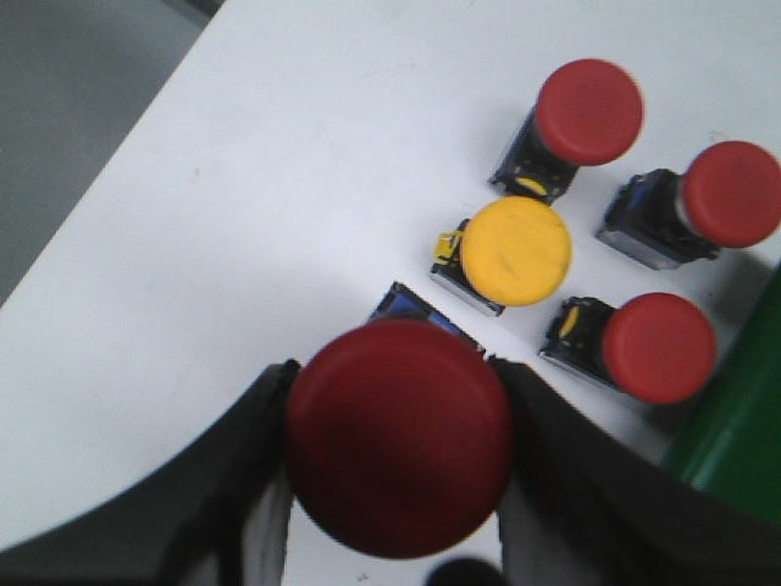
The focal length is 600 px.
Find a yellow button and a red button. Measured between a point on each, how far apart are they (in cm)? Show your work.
Yellow button: at (516, 247), depth ≈ 20.3 cm
Red button: at (590, 103), depth ≈ 20.9 cm
Offset in the image plane ≈ 5.7 cm
Depth offset = 20.9 − 20.3 = 0.6 cm
Straight-line distance = √(offset in the image plane² + depth offset²) = √(5.7² + 0.6²) = 5.7 cm
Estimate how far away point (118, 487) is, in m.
0.259
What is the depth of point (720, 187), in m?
0.209
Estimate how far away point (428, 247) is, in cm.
27.7
